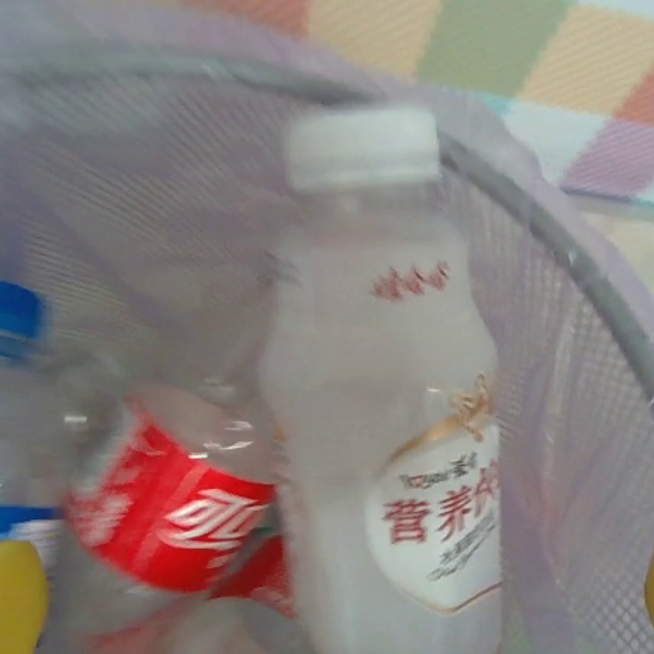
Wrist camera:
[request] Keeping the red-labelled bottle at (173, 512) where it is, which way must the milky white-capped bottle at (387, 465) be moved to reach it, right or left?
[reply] left
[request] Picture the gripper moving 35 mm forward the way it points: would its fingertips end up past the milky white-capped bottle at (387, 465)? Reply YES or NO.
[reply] NO
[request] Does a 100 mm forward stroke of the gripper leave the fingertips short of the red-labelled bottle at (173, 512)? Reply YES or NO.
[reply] NO
